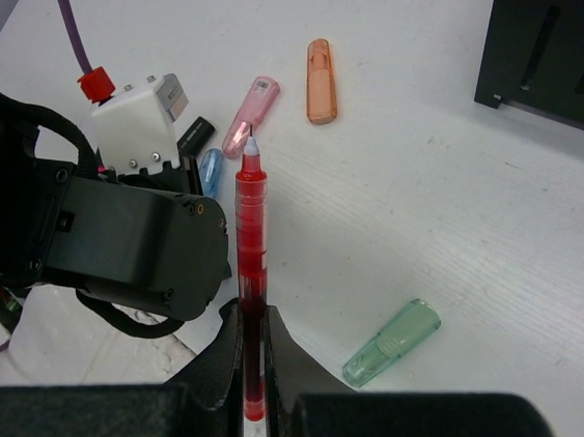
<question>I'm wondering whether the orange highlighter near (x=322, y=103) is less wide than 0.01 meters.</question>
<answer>No</answer>
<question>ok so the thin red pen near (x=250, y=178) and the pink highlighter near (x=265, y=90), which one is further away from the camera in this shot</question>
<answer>pink highlighter</answer>
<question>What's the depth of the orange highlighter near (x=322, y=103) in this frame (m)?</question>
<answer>0.365</answer>
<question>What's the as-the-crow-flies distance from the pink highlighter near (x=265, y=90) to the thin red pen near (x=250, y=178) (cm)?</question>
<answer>30.7</answer>
